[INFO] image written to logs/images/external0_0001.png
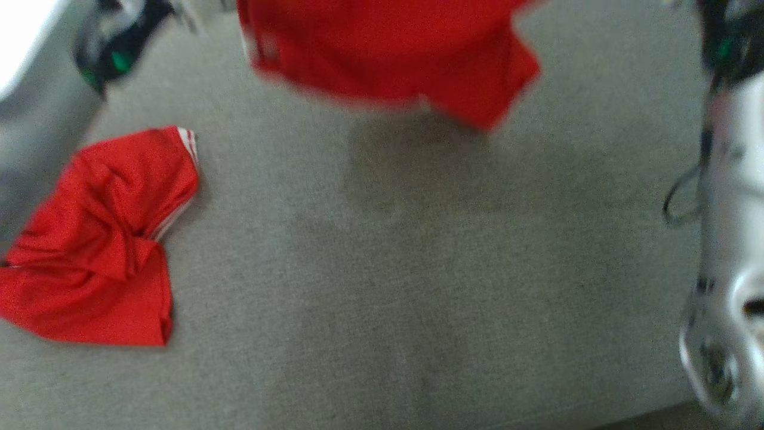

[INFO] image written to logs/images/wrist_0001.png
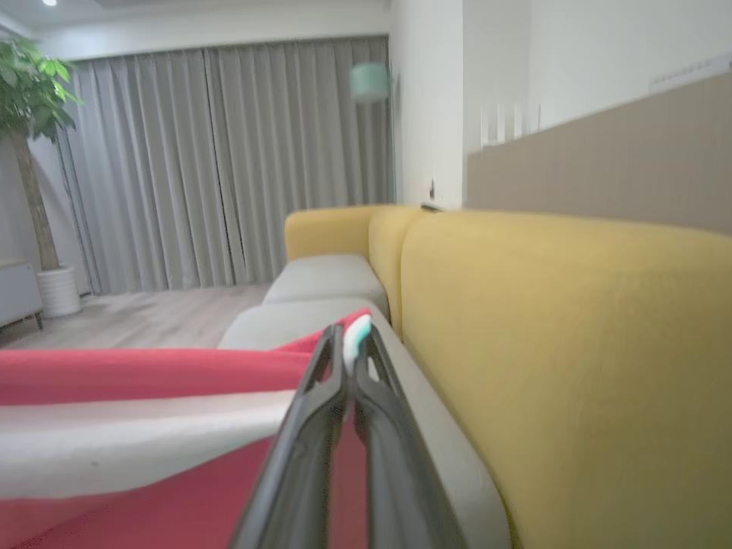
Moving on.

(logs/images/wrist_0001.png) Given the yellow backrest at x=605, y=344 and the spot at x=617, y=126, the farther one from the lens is the spot at x=617, y=126.
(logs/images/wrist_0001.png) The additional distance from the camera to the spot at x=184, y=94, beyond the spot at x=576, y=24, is 6 ft.
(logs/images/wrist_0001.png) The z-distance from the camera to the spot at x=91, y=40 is 10 ft.
